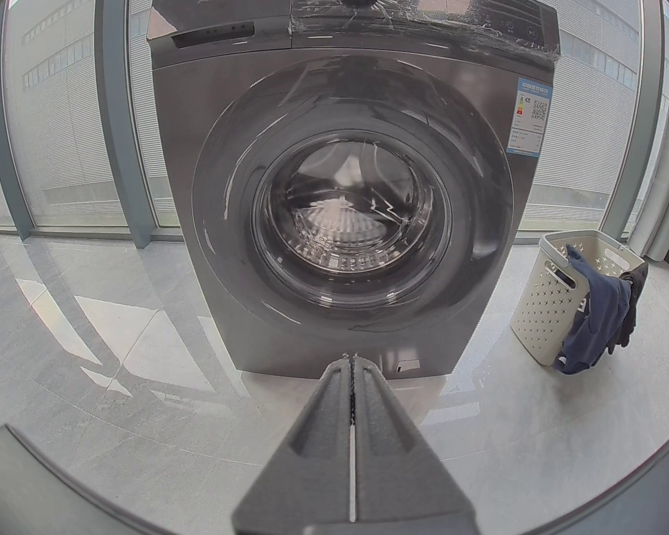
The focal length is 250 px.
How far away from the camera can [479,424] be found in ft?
1.736

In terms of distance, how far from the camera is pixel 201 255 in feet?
1.386

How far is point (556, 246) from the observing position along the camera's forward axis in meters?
0.627

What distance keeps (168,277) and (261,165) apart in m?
0.935

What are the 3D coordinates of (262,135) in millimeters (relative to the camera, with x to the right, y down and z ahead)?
(-91, -160, 276)

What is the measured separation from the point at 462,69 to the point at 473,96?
3.7 cm

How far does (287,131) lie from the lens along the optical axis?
27.5 cm

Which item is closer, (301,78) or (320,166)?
(301,78)

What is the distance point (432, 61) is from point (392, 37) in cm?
5.7

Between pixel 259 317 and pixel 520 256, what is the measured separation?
51.20 inches

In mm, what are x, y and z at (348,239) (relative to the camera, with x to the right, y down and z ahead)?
(24, -47, 420)

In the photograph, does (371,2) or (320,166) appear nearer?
(371,2)

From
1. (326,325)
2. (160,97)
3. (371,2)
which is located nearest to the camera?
(371,2)

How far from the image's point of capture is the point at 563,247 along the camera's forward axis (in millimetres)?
635

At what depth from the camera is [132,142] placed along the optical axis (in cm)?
93.1

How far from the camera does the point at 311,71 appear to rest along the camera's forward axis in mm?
228

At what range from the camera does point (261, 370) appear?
64.3 centimetres

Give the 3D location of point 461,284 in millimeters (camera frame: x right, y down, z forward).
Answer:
(204, 32, 382)

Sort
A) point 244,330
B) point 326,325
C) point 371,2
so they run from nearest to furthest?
point 371,2, point 326,325, point 244,330

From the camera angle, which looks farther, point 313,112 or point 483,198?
point 483,198

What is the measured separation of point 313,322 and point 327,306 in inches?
1.60

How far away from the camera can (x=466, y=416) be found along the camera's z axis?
1.807 ft

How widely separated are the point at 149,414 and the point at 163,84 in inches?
29.19
